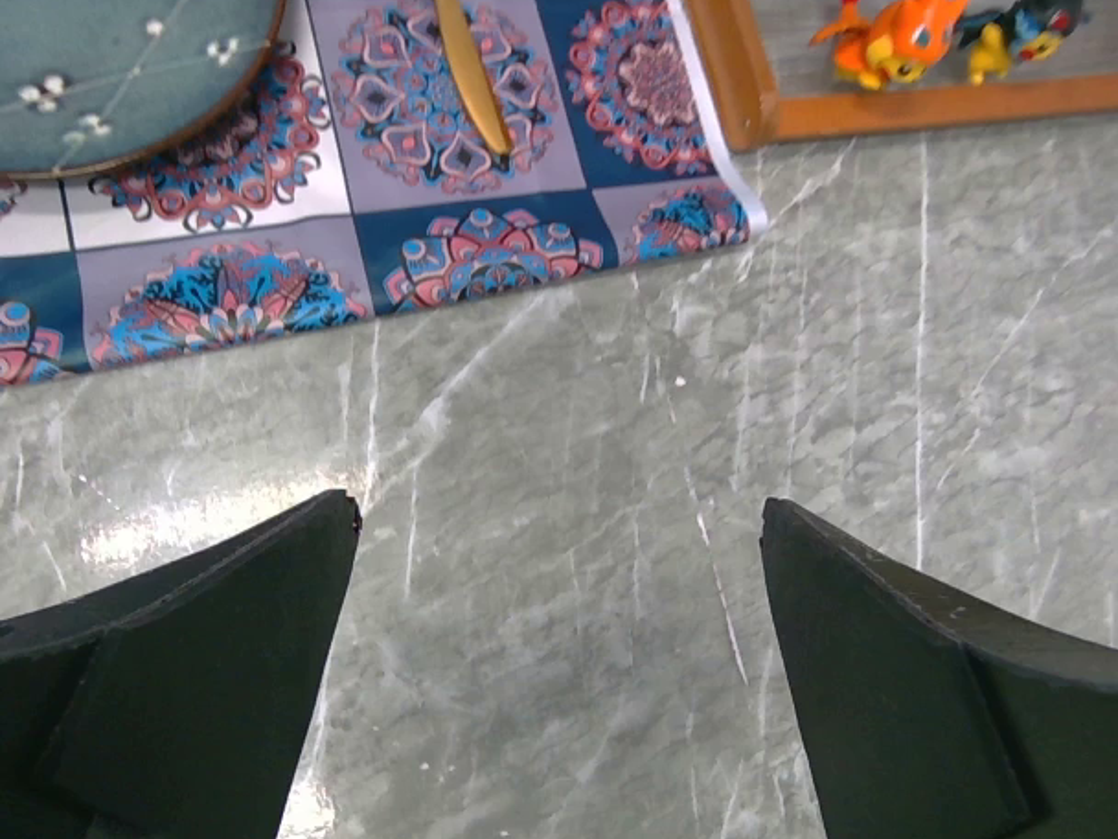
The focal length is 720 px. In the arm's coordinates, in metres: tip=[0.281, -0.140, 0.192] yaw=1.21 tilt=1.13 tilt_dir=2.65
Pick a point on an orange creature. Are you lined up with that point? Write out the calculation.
Orange creature: at (905, 43)
Spot straight below the gripper: (469, 556)
Error right in the picture ~ 0.187 m
Error up in the picture ~ 0.243 m
Picture right, in the arm's axes = (cos(yaw), sin(yaw)) = (cos(1.21), sin(1.21)) = (0.353, 0.936)
Picture up, in the arm's axes = (-sin(yaw), cos(yaw)) = (-0.936, 0.353)
Move = error right * picture right + error up * picture up = 0.187 * (0.353, 0.936) + 0.243 * (-0.936, 0.353) = (-0.161, 0.261) m
Goal = tip + move = (0.281, -0.140) + (-0.161, 0.261) = (0.120, 0.121) m
Length of the move = sqrt((-0.161)**2 + 0.261**2) = 0.307 m
Lined up (within 0.02 m)? 0.307 >= 0.02, so no
